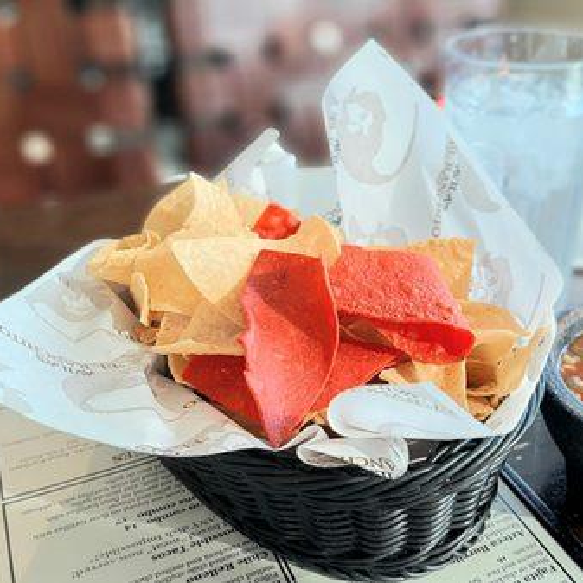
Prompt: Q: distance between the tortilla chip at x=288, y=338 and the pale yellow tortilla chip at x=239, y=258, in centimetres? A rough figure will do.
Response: 5 cm

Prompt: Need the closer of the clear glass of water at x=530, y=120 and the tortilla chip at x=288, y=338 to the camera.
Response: the tortilla chip

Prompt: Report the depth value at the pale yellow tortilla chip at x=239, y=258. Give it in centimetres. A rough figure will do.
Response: 52 cm

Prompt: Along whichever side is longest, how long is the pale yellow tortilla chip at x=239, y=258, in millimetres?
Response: 80 mm

